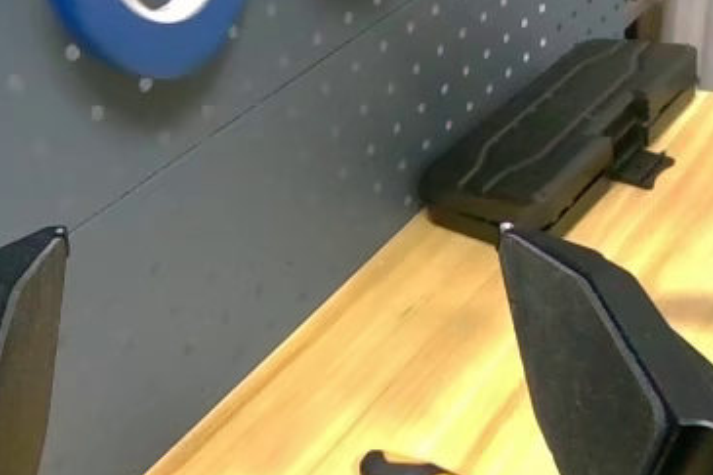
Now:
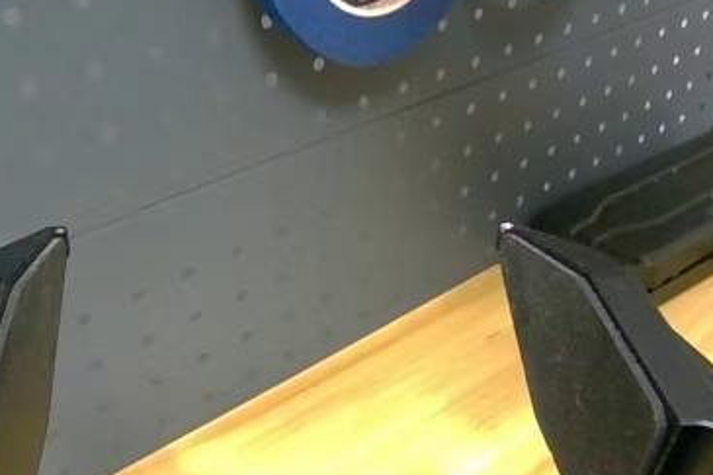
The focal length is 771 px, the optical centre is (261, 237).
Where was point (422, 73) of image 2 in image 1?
[263, 65]
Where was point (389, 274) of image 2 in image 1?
[286, 276]
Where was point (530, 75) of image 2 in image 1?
[379, 37]
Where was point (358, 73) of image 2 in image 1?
[193, 82]
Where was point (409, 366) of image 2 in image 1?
[328, 366]
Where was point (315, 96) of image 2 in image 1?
[147, 120]
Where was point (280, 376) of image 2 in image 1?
[198, 412]
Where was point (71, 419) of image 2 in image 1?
out of view
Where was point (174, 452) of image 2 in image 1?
out of view
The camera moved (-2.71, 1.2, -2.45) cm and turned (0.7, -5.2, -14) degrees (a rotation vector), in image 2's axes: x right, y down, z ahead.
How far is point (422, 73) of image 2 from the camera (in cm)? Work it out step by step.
In image 1: (263, 65)
Lens distortion: small
Corrected for the turn = (263, 65) rotated by (-0.7, 5.2, 14) degrees = (373, 88)
Parallax in x = 373 - 422 = -49 px
Pixels from centre = 373 - 261 = 112 px
Depth = (focal length * move right - pixels from centre * move ahead) / parallax = (771 * (-2.71) - 112 * (-2.45)) / (-49) = (-2089.41 - (-274.4)) / (-49) = -1815.01 / (-49) = 37.0 cm
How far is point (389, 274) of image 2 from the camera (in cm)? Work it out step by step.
In image 1: (286, 276)
Lens distortion: small
Corrected for the turn = (286, 276) rotated by (-0.7, 5.2, 14) degrees = (344, 299)
Parallax in x = 344 - 389 = -45 px
Pixels from centre = 344 - 261 = 83 px
Depth = (focal length * move right - pixels from centre * move ahead) / parallax = (771 * (-2.71) - 83 * (-2.45)) / (-45) = (-2089.41 - (-203.35)) / (-45) = -1886.06 / (-45) = 41.9 cm
